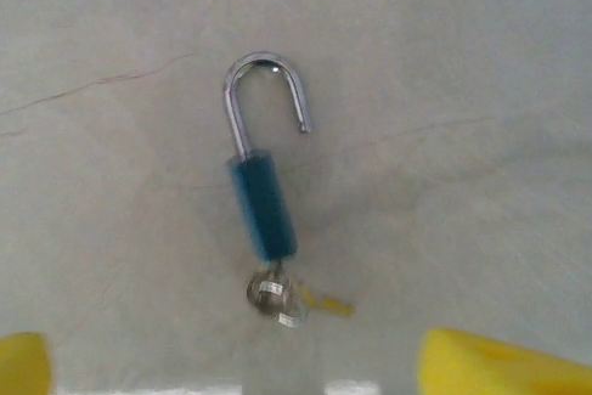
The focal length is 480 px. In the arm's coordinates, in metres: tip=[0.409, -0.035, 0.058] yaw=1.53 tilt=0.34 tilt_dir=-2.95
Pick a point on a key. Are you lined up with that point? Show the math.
Key: at (275, 295)
Spot straight below the gripper: (246, 278)
Error right in the image ≈ 0.008 m
Error up in the image ≈ -0.005 m
Image right, in the arm's axes = (cos(yaw), sin(yaw)) = (cos(1.53), sin(1.53)) = (0.041, 0.999)
Image up, in the arm's axes = (-sin(yaw), cos(yaw)) = (-0.999, 0.041)
Move = error right × image right + error up × image up = 0.008 × (0.041, 0.999) + (-0.005) × (-0.999, 0.041) = (0.005, 0.008) m
Target = tip + move = (0.409, -0.035) + (0.005, 0.008) = (0.414, -0.027) m
Distance to move = √(0.005² + 0.008²) = 0.009 m
Lined up (within 0.02 m)? 0.009 < 0.02, so yes
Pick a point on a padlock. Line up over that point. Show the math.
Padlock: at (263, 204)
Spot straight below the gripper: (246, 278)
Error right in the image ≈ 0.005 m
Error up in the image ≈ 0.025 m
Image right, in the arm's axes = (cos(yaw), sin(yaw)) = (cos(1.53), sin(1.53)) = (0.041, 0.999)
Image up, in the arm's axes = (-sin(yaw), cos(yaw)) = (-0.999, 0.041)
Move = error right × image right + error up × image up = 0.005 × (0.041, 0.999) + 0.025 × (-0.999, 0.041) = (-0.025, 0.006) m
Target = tip + move = (0.409, -0.035) + (-0.025, 0.006) = (0.384, -0.029) m
Distance to move = √((-0.025)² + 0.006²) = 0.026 m
Lined up before the move (within 0.02 m)? 0.026 ≥ 0.02, so no
